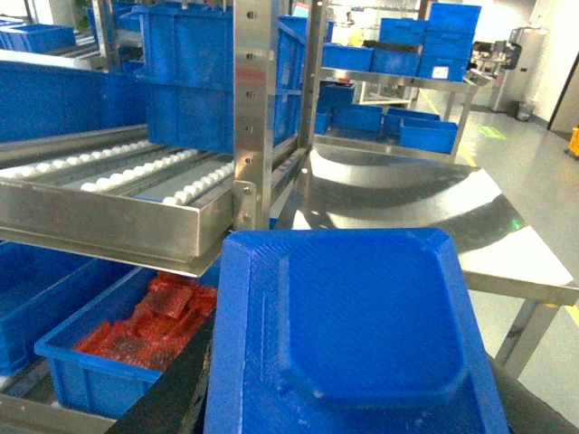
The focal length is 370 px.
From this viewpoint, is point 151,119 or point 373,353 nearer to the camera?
point 373,353

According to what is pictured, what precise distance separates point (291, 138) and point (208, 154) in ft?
0.924

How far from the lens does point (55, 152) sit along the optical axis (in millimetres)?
788

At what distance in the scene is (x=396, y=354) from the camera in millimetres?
60

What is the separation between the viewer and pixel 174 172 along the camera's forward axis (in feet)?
2.739

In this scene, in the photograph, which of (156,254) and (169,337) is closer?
(156,254)

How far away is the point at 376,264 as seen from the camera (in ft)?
0.218

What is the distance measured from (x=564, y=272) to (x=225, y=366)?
76.6 centimetres

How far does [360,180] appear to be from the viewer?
3.220 ft

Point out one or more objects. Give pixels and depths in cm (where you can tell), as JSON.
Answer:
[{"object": "roller-rail level", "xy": [117, 193]}, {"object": "blue bin", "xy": [109, 362], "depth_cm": 71.3}]

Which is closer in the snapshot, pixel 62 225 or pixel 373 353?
pixel 373 353

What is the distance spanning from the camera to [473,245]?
0.716 metres

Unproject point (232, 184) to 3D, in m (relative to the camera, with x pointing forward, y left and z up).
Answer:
(0.589, 0.105, 0.066)

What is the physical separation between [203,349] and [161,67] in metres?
0.987

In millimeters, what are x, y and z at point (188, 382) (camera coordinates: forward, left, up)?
(65, 19, -28)

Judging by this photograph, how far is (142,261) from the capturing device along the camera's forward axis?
0.506 meters

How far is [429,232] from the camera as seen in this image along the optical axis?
0.072 metres

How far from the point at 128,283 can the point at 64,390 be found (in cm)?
31.0
